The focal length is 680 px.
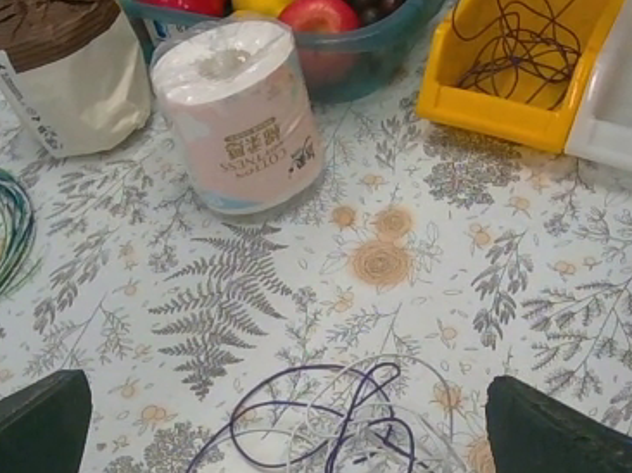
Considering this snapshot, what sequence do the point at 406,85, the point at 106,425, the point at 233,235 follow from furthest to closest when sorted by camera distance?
1. the point at 406,85
2. the point at 233,235
3. the point at 106,425

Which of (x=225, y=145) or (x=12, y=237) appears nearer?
(x=225, y=145)

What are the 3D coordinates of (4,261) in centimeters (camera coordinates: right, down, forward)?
(-24.9, 2.0, 53.1)

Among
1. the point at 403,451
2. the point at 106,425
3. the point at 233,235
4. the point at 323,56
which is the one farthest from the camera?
the point at 323,56

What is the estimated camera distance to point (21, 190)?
0.585 metres

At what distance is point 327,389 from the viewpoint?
0.435 m

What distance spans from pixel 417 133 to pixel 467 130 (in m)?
0.049

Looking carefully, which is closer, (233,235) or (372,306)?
(372,306)

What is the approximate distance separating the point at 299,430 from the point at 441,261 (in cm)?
16.6

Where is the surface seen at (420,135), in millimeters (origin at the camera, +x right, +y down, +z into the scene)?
(89, -85, 593)

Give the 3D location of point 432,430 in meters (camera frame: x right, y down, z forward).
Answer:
(0.072, 0.119, 0.409)

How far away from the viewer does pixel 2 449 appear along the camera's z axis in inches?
4.00

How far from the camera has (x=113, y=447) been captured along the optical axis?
0.419 meters

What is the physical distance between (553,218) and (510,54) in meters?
0.195

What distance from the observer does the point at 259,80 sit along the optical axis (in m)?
0.470

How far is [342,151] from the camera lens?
0.588 metres

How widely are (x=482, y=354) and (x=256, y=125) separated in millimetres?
220

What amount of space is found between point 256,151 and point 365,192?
0.104 meters

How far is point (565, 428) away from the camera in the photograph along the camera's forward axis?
0.349 feet

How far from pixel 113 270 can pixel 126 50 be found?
194 millimetres

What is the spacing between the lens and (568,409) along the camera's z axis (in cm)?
11.8

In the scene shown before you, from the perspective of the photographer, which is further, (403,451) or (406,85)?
(406,85)

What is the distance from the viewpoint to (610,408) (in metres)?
0.410
